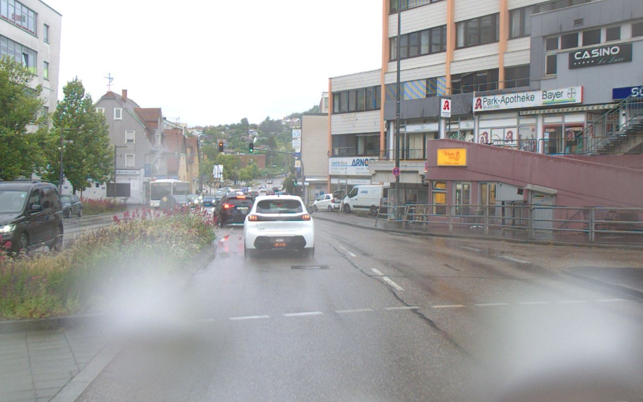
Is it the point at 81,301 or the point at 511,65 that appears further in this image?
the point at 511,65

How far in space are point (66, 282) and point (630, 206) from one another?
19955 mm

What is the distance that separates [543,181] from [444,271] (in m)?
13.3

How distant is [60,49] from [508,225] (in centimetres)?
5988

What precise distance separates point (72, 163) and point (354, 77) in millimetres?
28509

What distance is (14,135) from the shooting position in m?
50.1

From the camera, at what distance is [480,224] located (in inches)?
949

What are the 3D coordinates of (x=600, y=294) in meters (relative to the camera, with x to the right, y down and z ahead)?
(4.47, 1.42, 11.32)

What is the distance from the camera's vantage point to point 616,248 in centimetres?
1951

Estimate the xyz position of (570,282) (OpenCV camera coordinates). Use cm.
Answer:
(455, 142, 1292)

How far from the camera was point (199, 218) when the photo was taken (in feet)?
73.7

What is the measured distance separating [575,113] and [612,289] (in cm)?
2708

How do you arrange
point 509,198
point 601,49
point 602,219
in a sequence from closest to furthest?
point 602,219 < point 509,198 < point 601,49

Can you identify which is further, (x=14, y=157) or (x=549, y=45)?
(x=14, y=157)

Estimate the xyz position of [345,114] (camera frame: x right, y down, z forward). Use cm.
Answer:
(219, -737, 6250)

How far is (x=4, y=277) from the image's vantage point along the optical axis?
8.09 meters

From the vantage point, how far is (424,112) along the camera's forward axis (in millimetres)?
46077

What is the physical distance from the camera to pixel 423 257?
17.2 m

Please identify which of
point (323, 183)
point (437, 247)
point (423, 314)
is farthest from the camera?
point (323, 183)

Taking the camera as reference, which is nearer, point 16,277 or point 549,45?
point 16,277

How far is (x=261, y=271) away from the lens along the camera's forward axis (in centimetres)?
1425

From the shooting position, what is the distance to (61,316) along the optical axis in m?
7.89

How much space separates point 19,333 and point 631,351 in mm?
6390
